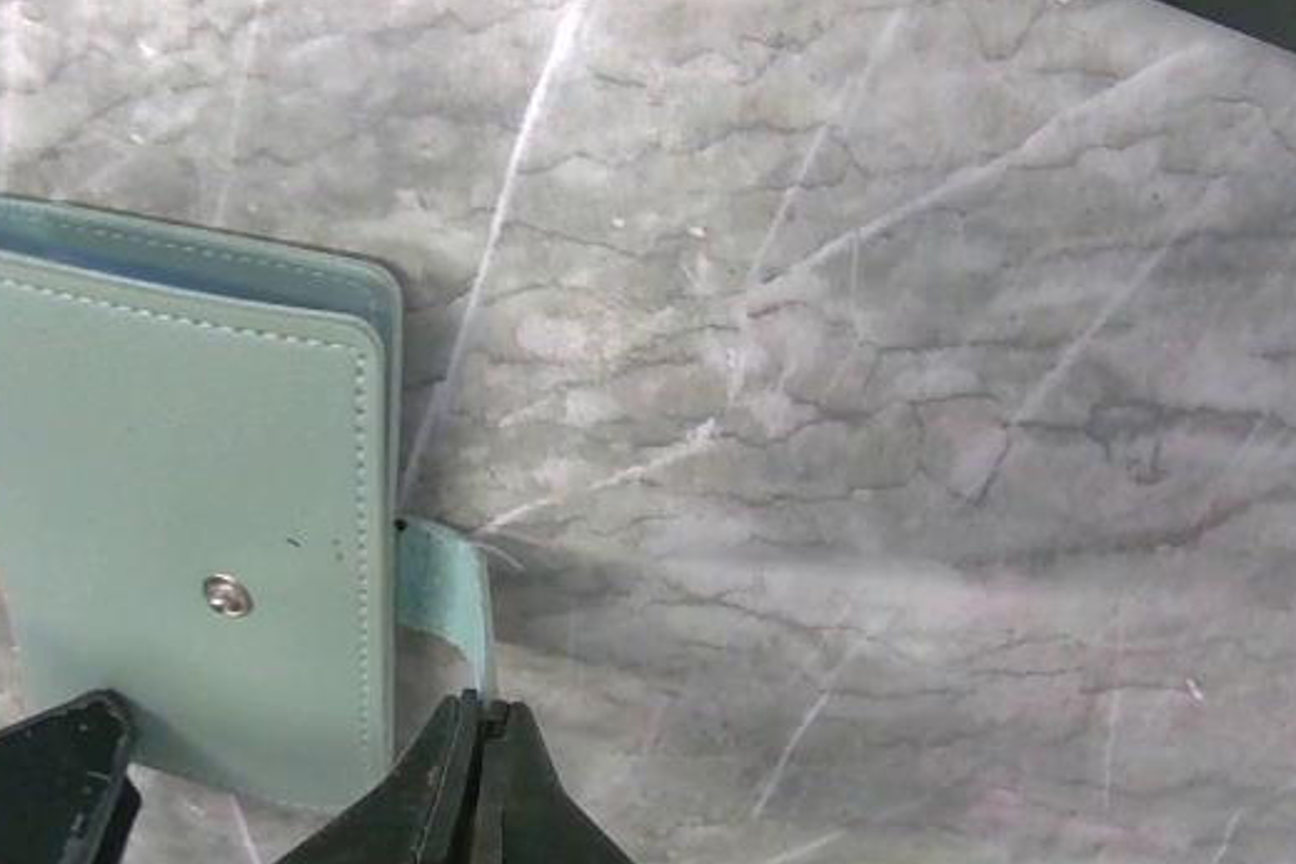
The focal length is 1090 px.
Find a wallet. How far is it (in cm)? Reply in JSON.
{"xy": [173, 350], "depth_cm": 15.4}
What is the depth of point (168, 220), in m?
0.162
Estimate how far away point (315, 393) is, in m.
0.152
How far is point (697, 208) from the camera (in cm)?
14.0
